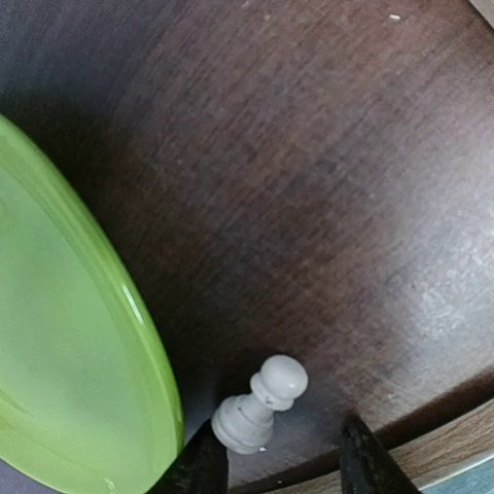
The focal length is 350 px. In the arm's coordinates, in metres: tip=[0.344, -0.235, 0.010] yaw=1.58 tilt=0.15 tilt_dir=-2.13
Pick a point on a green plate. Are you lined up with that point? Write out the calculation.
Green plate: at (58, 376)
Going straight down, the gripper lands at: (285, 431)
Offset right in the image: about -0.072 m
Offset up in the image: about 0.015 m
Image right, in the arm's axes = (cos(yaw), sin(yaw)) = (cos(1.58), sin(1.58)) = (-0.009, 1.000)
Image up, in the arm's axes = (-sin(yaw), cos(yaw)) = (-1.000, -0.009)
Move = offset right * image right + offset up * image up = -0.072 * (-0.009, 1.000) + 0.015 * (-1.000, -0.009) = (-0.014, -0.072) m
Target = tip + move = (0.344, -0.235) + (-0.014, -0.072) = (0.330, -0.307) m
Length of the move = sqrt((-0.014)^2 + (-0.072)^2) = 0.073 m
Lined up (within 0.02 m)? 0.073 >= 0.02, so no
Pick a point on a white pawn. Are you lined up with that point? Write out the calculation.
White pawn: at (243, 422)
Going straight down, the gripper lands at: (285, 431)
Offset right in the image: about -0.009 m
Offset up in the image: about 0.014 m
Image right, in the arm's axes = (cos(yaw), sin(yaw)) = (cos(1.58), sin(1.58)) = (-0.009, 1.000)
Image up, in the arm's axes = (-sin(yaw), cos(yaw)) = (-1.000, -0.009)
Move = offset right * image right + offset up * image up = -0.009 * (-0.009, 1.000) + 0.014 * (-1.000, -0.009) = (-0.014, -0.009) m
Target = tip + move = (0.344, -0.235) + (-0.014, -0.009) = (0.330, -0.244) m
Length of the move = sqrt((-0.014)^2 + (-0.009)^2) = 0.017 m
Lined up (within 0.02 m)? 0.017 < 0.02, so yes
